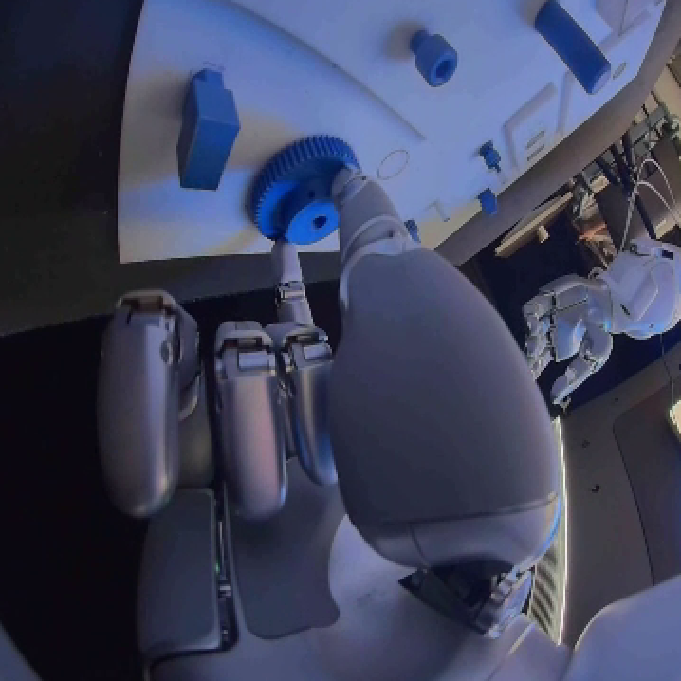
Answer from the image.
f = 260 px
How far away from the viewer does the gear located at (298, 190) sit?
approximately 10.9 centimetres
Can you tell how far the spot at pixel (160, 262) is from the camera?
approximately 12.4 centimetres
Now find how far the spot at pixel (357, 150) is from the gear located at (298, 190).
approximately 4.1 centimetres
